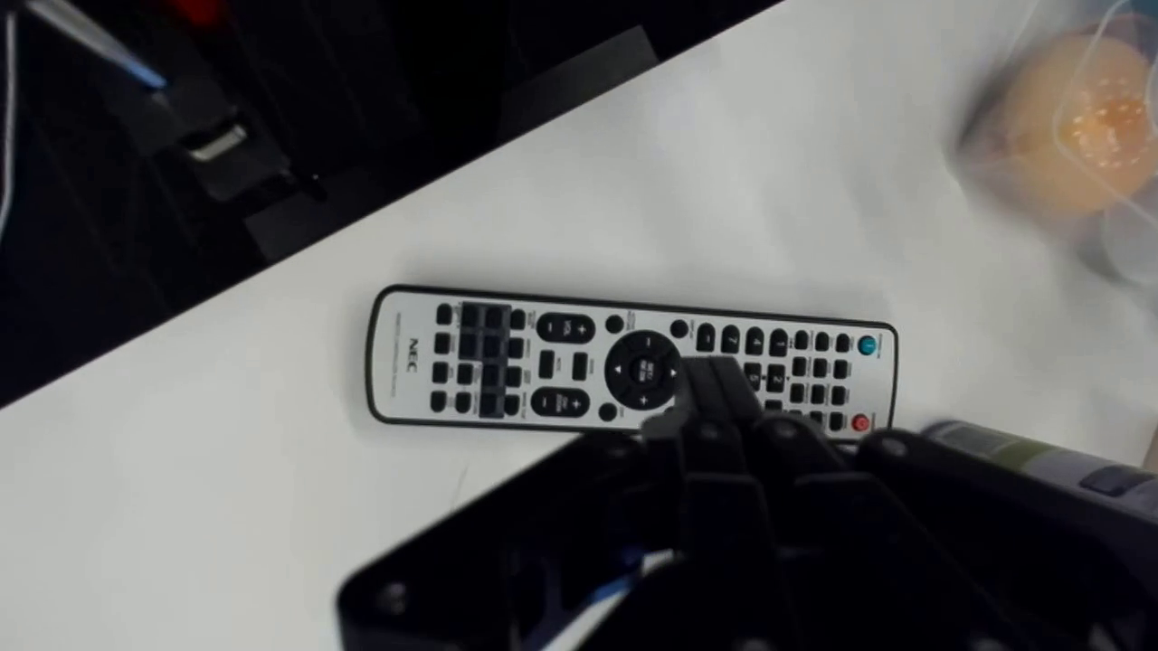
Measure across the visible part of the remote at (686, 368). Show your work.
Actual span ≈ 21.8 cm
Edges: (366, 352), (896, 380)
Apparent span = √((896 - 366)² + (380 - 352)²) = 531 px
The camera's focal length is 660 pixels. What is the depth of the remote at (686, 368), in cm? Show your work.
Depth = focal length · actual span / apparent span = 660 · 21.8 / 531 = 27.1 cm
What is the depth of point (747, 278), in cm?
28.9
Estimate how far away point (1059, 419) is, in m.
0.320
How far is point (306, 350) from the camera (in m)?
0.256
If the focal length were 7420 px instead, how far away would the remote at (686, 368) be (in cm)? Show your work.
Depth = focal length · actual span / apparent span = 7420 · 21.8 / 531 = 304.6 cm
